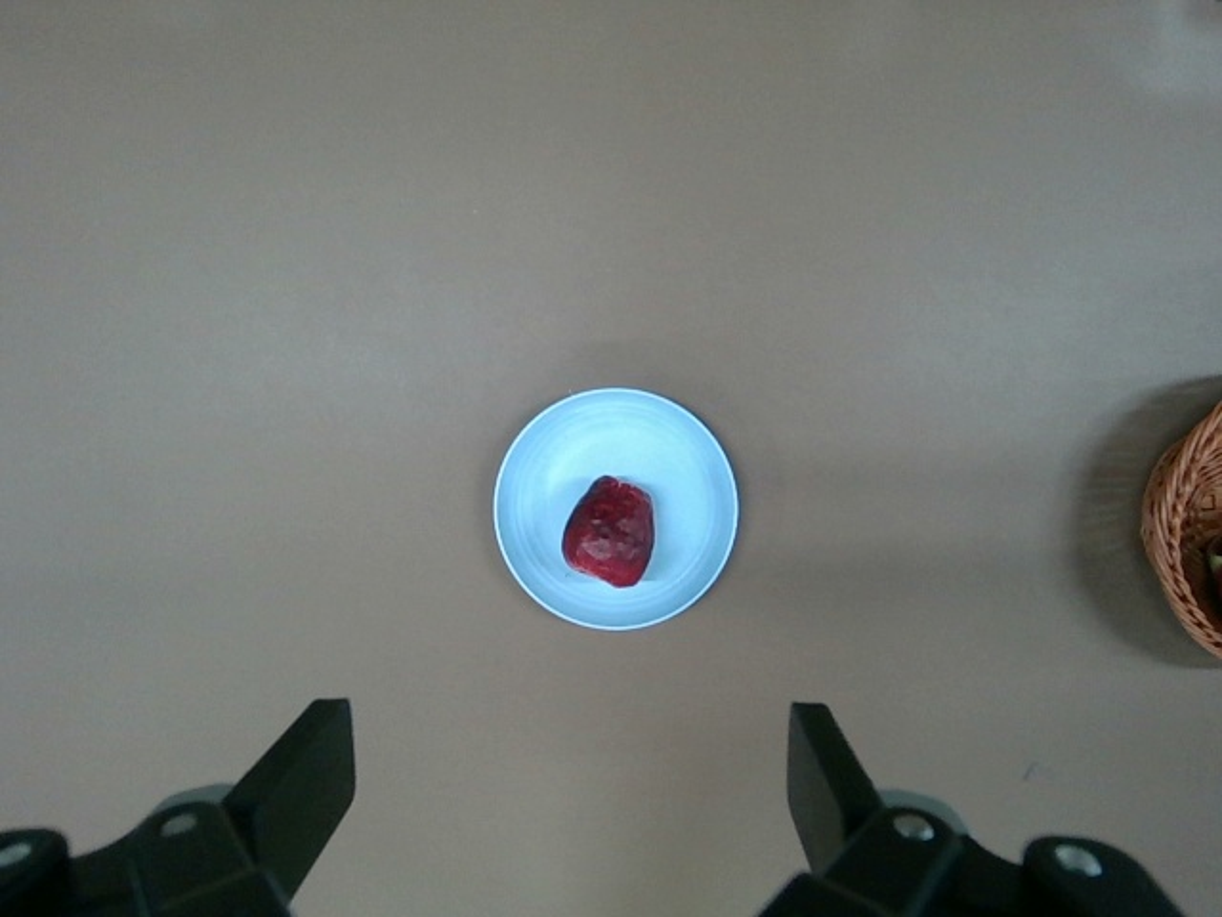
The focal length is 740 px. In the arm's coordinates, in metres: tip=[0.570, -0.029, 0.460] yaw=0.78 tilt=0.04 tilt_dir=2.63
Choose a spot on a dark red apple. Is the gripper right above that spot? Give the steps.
Dark red apple: at (608, 533)
Where the gripper would land: (609, 525)
Gap right in the picture ≈ -0.001 m
Gap up in the picture ≈ -0.006 m
Picture right, in the arm's axes = (cos(yaw), sin(yaw)) = (cos(0.78), sin(0.78)) = (0.711, 0.703)
Picture up, in the arm's axes = (-sin(yaw), cos(yaw)) = (-0.703, 0.711)
Move = gap right · picture right + gap up · picture up = -0.001 · (0.711, 0.703) + (-0.006) · (-0.703, 0.711) = (0.004, -0.005) m
Goal = tip + move = (0.570, -0.029) + (0.004, -0.005) = (0.574, -0.034) m
Distance to move = √(0.004² + (-0.005)²) = 0.006 m
Lined up (within 0.02 m)? 0.006 < 0.02, so yes
